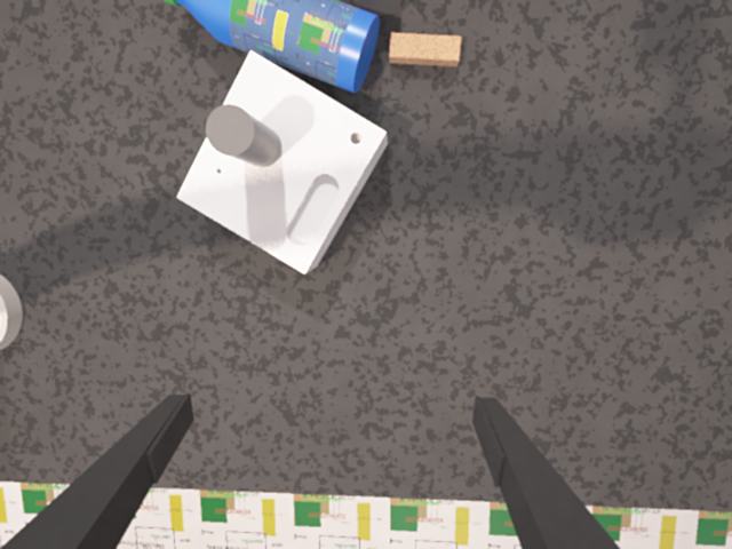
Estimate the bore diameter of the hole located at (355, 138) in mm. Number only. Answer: 10
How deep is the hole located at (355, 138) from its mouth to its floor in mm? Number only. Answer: 12
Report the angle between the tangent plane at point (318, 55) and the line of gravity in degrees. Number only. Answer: 49
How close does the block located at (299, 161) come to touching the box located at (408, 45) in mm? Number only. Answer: 60
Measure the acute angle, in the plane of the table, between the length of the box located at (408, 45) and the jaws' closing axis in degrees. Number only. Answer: 4
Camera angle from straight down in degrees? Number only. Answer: 9
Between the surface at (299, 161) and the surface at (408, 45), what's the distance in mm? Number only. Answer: 138
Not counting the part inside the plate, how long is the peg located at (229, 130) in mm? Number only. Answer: 67
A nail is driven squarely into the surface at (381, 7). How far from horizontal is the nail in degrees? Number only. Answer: 0
